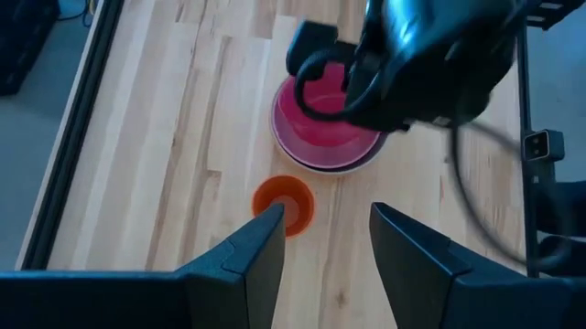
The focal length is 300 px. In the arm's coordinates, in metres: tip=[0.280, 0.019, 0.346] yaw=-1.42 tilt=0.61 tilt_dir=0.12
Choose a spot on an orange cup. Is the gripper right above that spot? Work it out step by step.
Orange cup: at (284, 190)
Where the gripper would land: (300, 240)
Offset right in the image ~ -0.023 m
Offset up in the image ~ 0.064 m
Image right, in the arm's axes = (cos(yaw), sin(yaw)) = (cos(-1.42), sin(-1.42)) = (0.150, -0.989)
Image up, in the arm's axes = (-sin(yaw), cos(yaw)) = (0.989, 0.150)
Move = offset right * image right + offset up * image up = -0.023 * (0.150, -0.989) + 0.064 * (0.989, 0.150) = (0.060, 0.032) m
New position = tip + move = (0.280, 0.019) + (0.060, 0.032) = (0.340, 0.051) m
Length of the move = sqrt(0.060**2 + 0.032**2) = 0.068 m
Lined up (within 0.02 m)? 0.068 >= 0.02, so no
